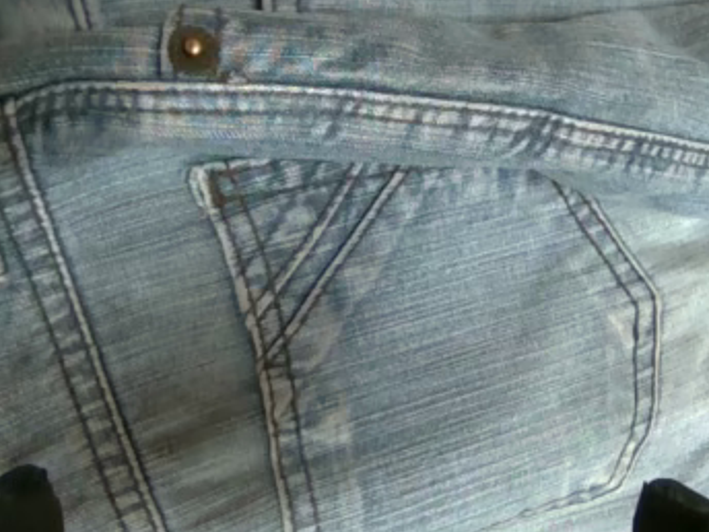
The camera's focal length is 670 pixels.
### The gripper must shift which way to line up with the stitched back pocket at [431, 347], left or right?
Right for the stitched back pocket at [431, 347].

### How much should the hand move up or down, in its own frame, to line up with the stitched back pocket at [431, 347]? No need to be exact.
Shift 3 centimetres down.

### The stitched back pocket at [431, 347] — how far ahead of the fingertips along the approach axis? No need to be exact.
Approximately 9 centimetres.

